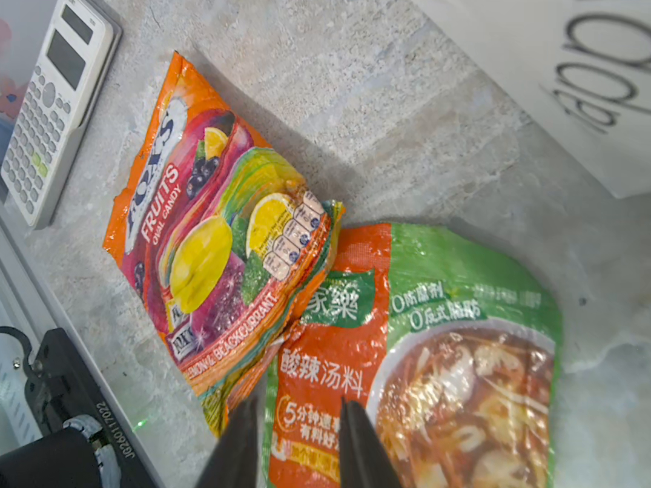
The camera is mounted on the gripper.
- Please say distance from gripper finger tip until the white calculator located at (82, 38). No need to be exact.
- 31 centimetres
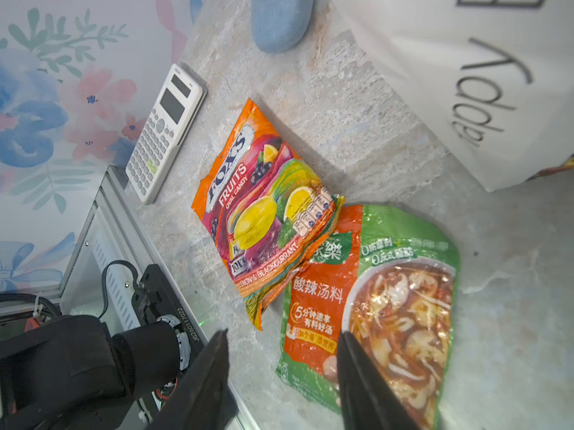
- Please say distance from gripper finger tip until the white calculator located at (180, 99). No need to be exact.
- 32 centimetres
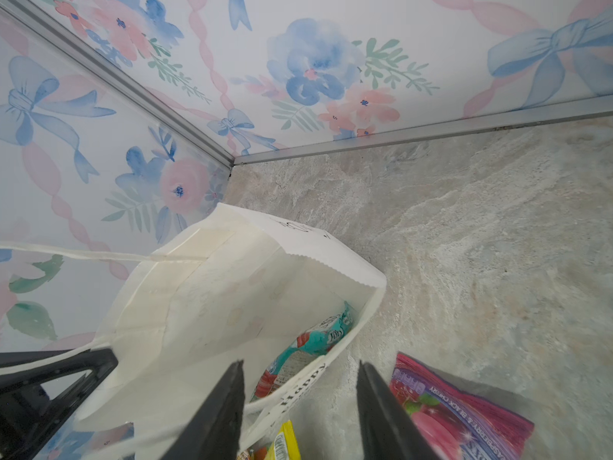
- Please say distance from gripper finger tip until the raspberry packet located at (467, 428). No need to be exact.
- 26 centimetres
